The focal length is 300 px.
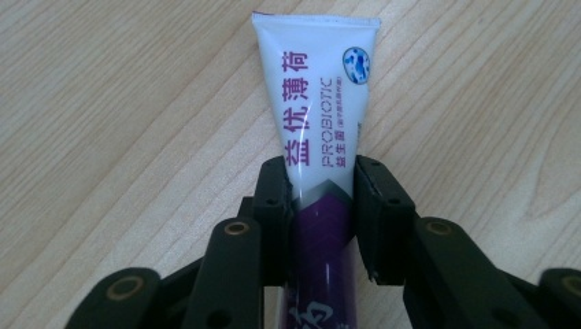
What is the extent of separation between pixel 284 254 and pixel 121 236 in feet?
0.25

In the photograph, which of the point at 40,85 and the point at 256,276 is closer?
the point at 256,276

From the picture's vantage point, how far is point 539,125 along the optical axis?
0.11 m

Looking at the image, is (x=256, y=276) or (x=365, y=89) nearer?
(x=256, y=276)

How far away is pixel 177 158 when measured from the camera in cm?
11.7

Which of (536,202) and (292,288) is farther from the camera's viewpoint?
(536,202)

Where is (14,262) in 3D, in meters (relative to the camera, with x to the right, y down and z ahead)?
(-0.110, 0.039, 0.117)

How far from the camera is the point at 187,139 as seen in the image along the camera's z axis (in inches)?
4.62

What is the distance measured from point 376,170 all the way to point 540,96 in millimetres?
81

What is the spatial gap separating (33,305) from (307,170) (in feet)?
0.40

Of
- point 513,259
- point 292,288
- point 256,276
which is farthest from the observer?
point 513,259

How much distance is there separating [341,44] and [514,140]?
0.08 meters

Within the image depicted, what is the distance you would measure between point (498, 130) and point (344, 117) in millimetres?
69

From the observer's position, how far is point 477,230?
11.1cm

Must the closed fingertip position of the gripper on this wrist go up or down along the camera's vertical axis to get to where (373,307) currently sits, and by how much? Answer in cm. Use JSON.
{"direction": "down", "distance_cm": 4.5}

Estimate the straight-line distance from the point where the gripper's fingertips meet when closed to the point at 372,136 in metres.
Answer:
0.03

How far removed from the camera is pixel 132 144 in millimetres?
118

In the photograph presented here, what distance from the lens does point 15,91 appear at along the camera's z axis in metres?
0.12

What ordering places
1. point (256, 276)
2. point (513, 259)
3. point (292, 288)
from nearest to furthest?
point (256, 276) < point (292, 288) < point (513, 259)

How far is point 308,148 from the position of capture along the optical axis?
8.5cm

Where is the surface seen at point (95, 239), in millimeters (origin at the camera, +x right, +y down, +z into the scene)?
(-77, 29, 116)

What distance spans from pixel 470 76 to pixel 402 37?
1.19 inches

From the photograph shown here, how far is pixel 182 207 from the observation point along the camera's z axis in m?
0.12

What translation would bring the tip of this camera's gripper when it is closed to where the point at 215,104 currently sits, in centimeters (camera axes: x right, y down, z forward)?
(-3.9, -3.1, 0.4)

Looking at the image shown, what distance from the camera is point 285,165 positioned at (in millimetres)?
89

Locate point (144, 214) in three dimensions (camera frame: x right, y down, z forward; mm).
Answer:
(-57, 20, 116)

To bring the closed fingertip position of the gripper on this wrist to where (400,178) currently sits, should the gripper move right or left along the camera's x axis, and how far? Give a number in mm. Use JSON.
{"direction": "right", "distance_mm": 32}
